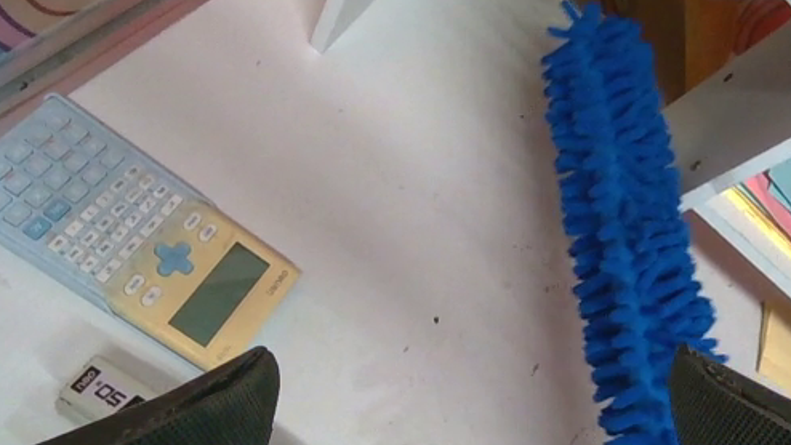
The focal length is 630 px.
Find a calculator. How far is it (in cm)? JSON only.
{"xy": [60, 191], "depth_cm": 32.1}
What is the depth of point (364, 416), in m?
0.377
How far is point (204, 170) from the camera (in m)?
0.374
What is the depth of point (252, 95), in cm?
40.2
